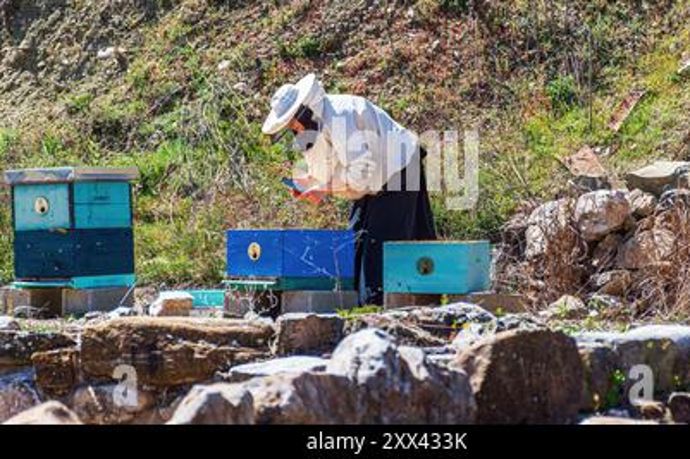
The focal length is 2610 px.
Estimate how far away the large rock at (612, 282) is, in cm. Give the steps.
Opposite edges: (591, 282), (632, 282)
Physical size ≈ 32.8 cm
Size in the image = 632 − 591 = 41 px
Depth = focal length × physical size / size in the image = 2610 × 32.8 / 41 = 2088.0 cm
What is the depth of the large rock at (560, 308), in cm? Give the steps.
Opposite edges: (539, 312), (587, 309)
Physical size ≈ 31.7 cm
Size in the image = √((587 − 539)² + (312 − 309)²) = 48 px
Depth = focal length × physical size / size in the image = 2610 × 31.7 / 48 = 1723.7 cm
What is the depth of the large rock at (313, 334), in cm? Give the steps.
Opposite edges: (275, 334), (343, 334)
Physical size ≈ 32.8 cm
Size in the image = 343 − 275 = 68 px
Depth = focal length × physical size / size in the image = 2610 × 32.8 / 68 = 1258.9 cm
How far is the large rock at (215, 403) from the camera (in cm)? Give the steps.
Opposite edges: (167, 419), (255, 419)
Physical size ≈ 27.5 cm
Size in the image = 255 − 167 = 88 px
Depth = focal length × physical size / size in the image = 2610 × 27.5 / 88 = 815.6 cm
